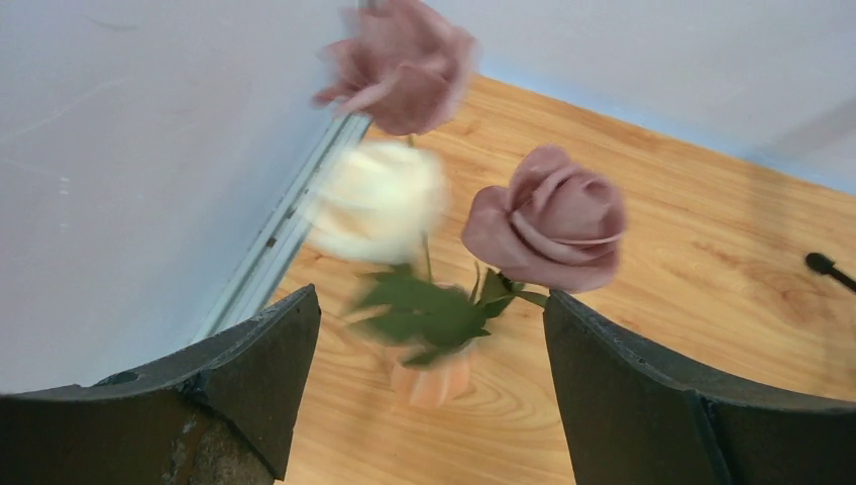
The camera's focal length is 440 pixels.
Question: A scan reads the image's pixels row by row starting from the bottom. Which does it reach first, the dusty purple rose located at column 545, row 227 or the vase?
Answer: the vase

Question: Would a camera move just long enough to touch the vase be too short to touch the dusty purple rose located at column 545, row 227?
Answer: no

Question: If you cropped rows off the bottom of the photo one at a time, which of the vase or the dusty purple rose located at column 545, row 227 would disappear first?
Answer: the vase

